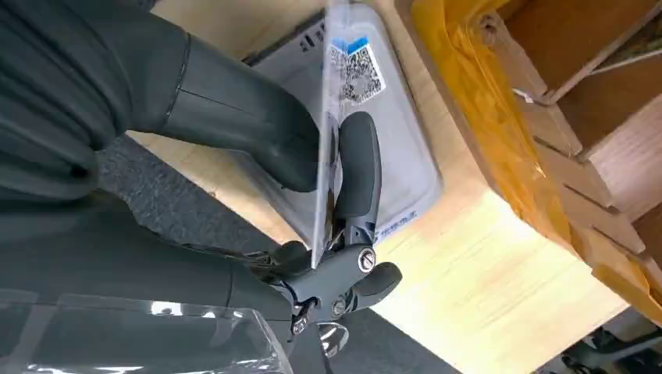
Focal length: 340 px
Operator: Which is farther from the spot the photo was taken from, point (577, 326) or point (454, 184)?
Robot: Point (577, 326).
Operator: Which is farther from the spot the photo was taken from, point (371, 332) or point (454, 189)?
Robot: Point (371, 332).
Operator: Which is farther from the spot the photo was taken from, point (445, 252) or point (545, 312)?
Robot: Point (545, 312).
